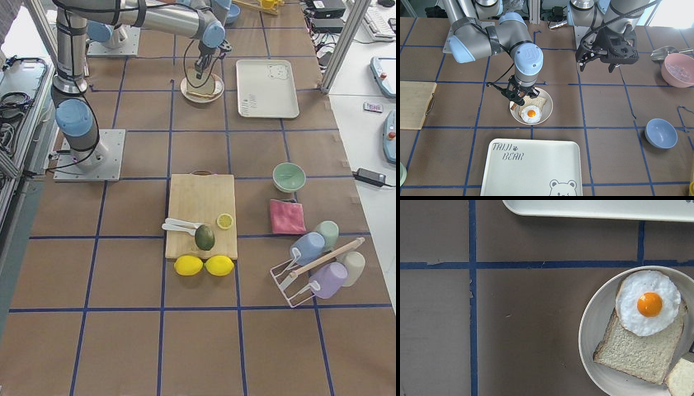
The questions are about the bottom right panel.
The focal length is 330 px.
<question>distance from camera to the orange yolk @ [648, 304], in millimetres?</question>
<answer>444 millimetres</answer>
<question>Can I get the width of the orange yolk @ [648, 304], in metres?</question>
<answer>0.033 metres</answer>
